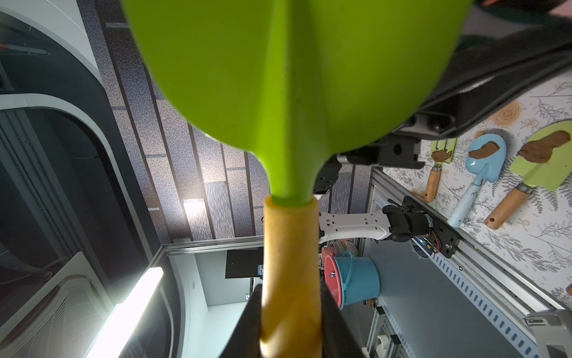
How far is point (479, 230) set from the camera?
432 millimetres

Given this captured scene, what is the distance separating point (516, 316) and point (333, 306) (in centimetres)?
54.4

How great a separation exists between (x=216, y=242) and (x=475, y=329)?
2.782ft

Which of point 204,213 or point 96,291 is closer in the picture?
point 204,213

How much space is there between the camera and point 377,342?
85.2 cm

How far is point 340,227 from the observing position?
492 millimetres

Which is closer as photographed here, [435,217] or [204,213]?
[435,217]

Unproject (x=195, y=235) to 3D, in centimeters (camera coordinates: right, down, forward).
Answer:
(-39.8, 21.8, 85.0)

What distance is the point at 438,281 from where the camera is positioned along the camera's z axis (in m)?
0.54

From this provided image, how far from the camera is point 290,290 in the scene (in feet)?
0.22

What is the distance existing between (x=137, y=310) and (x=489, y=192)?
963 mm

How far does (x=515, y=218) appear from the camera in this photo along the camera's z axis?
14.42 inches

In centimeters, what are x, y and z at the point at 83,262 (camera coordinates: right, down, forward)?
(-174.4, 64.7, 169.8)

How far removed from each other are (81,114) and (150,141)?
1584 millimetres

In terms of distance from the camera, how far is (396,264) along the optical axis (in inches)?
28.56

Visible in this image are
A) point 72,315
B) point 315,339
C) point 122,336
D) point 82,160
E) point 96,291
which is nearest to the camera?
point 315,339

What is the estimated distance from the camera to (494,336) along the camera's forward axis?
41.2 centimetres
